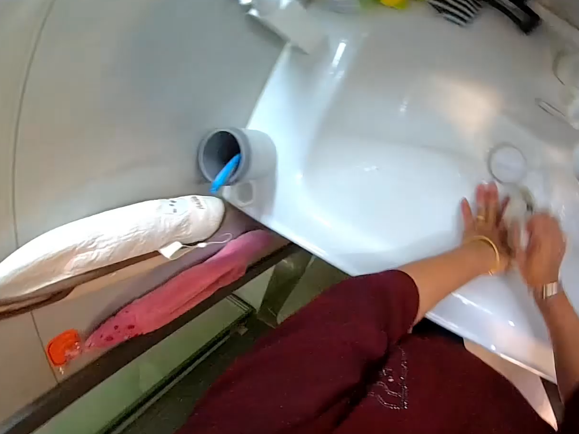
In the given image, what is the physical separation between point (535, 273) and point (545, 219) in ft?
0.268

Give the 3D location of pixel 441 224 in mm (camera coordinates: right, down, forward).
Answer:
(254, 11, 446)

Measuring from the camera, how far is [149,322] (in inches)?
16.32

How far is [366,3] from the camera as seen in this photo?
328 millimetres

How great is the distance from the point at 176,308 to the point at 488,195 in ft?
1.906

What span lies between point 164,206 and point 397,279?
10.58 inches

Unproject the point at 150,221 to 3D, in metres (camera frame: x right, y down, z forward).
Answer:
(-0.154, 0.003, 0.296)

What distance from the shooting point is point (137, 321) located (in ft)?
1.269

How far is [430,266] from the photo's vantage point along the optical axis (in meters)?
0.337

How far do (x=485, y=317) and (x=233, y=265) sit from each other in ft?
1.571

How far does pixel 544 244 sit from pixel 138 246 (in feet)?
1.681

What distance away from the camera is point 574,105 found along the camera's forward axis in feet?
0.496

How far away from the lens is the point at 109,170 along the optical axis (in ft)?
1.404

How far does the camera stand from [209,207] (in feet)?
1.220

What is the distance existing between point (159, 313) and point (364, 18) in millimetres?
549

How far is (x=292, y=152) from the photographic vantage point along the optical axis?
1.465ft

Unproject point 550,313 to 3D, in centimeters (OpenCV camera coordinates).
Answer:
(34.9, 13.5, 26.8)

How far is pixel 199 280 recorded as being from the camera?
513mm
